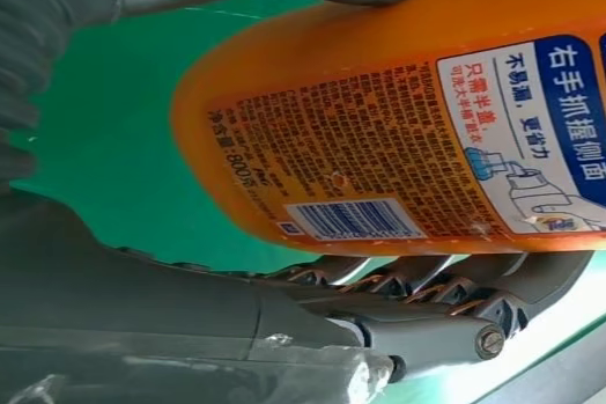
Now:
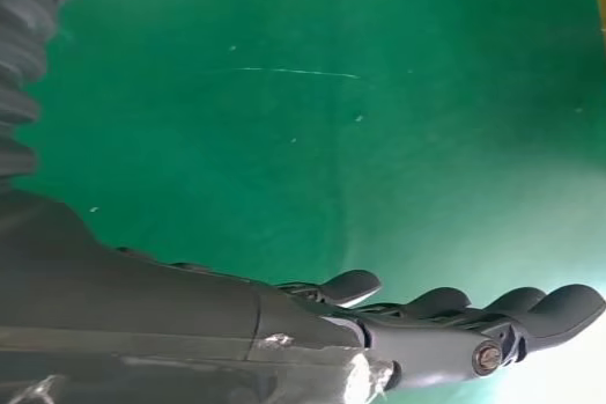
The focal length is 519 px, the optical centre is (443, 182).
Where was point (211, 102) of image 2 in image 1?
[159, 32]
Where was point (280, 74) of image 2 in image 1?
[228, 10]
